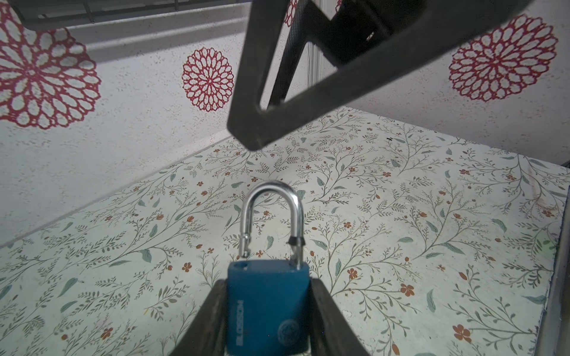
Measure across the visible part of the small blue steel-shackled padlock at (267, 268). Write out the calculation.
True span ≈ 3.6 cm
Edge pixels: (228, 268), (309, 268)
Apparent span = 309 − 228 = 81 px
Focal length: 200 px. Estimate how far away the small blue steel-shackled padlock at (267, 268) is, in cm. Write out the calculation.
Depth = focal length × true span ÷ apparent span = 200 × 3.6 ÷ 81 = 8.9 cm
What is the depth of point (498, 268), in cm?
29.7
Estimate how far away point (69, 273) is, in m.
0.368
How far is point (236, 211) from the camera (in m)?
0.434
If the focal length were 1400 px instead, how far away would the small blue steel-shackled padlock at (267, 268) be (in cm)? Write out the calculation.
Depth = focal length × true span ÷ apparent span = 1400 × 3.6 ÷ 81 = 62.2 cm
